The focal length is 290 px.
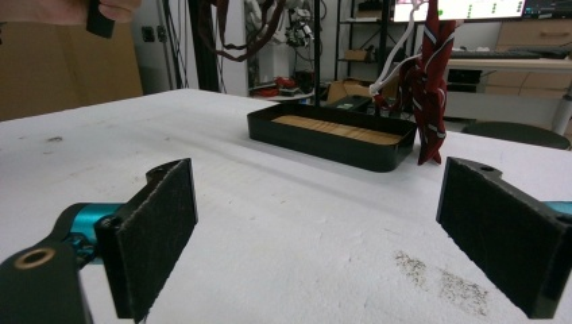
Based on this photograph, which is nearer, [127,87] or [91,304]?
[91,304]

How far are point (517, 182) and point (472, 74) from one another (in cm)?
228.3

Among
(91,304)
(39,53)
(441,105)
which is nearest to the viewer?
(91,304)

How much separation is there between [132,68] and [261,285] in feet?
6.791

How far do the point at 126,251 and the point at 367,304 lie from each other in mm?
136

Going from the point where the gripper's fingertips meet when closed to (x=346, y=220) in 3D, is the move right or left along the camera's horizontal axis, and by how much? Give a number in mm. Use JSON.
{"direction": "right", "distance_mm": 37}

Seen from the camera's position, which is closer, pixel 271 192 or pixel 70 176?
pixel 271 192

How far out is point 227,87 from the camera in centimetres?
246.2

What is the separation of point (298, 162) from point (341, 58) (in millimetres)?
3069

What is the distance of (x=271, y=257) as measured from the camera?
0.621 feet

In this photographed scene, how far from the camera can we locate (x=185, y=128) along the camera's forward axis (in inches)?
17.10

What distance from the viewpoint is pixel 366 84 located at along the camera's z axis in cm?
269.8

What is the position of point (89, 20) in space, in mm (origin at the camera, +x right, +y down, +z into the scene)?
(-200, -143, 297)

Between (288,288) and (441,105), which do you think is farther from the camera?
(441,105)

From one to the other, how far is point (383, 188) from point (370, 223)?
0.188ft

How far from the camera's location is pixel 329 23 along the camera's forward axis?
319.4 cm

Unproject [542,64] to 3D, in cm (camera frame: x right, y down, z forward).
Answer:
(96.8, -36.6, 109.7)

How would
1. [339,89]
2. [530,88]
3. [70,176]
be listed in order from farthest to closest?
[339,89]
[530,88]
[70,176]

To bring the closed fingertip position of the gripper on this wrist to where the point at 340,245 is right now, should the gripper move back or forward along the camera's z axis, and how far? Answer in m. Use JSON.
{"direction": "forward", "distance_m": 0.086}

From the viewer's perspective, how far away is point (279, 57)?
3.077m

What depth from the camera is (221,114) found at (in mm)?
510

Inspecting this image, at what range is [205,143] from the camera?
14.89 inches

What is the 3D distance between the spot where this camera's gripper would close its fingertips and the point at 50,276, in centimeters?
8.1

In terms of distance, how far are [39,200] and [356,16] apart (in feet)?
10.707

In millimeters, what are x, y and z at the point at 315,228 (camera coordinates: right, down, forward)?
(21, 49, 215)

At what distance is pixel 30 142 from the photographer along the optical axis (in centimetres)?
39.1

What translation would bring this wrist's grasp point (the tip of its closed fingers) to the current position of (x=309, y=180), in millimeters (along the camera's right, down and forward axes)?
(14, 11, 170)
